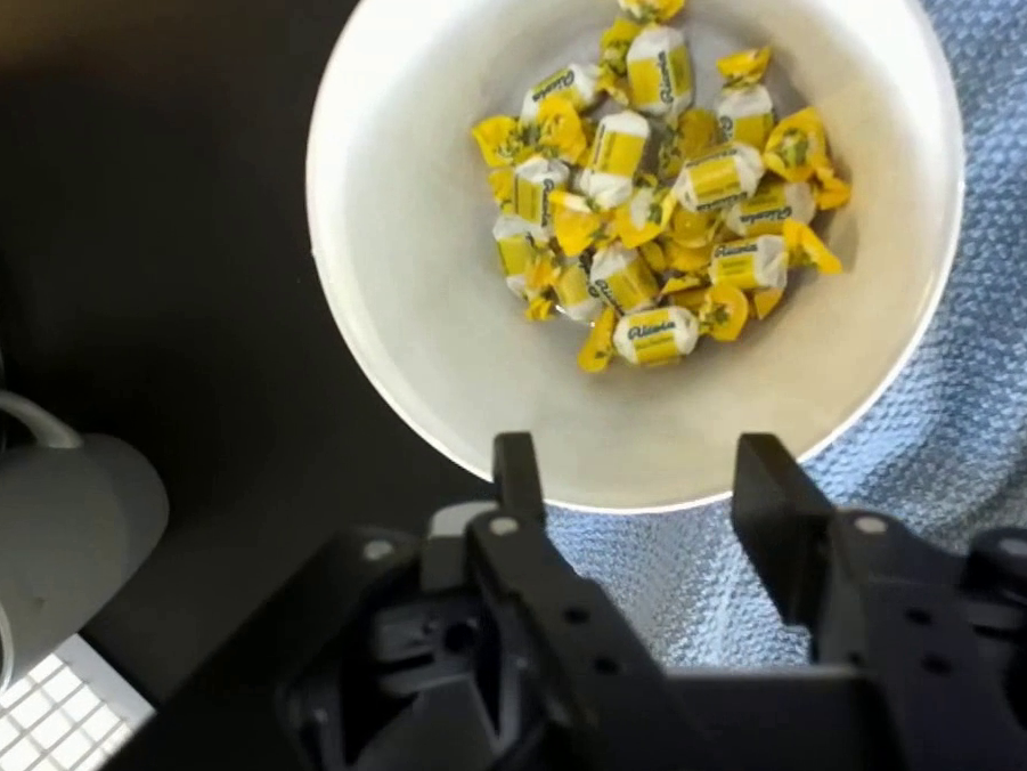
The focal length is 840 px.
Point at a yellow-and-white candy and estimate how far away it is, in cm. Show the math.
Location: (660, 66)
Opposite edges: (627, 72), (692, 72)
Size in pixels = 692 − 627 = 65 px
True size ≈ 1.8 cm
Depth = focal length × true size / size in pixels = 840 × 1.8 / 65 = 23.3 cm
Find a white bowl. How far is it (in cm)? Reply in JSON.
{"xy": [437, 64], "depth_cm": 23.6}
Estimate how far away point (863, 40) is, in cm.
18.8
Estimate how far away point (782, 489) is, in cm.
14.3
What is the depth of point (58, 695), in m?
0.422
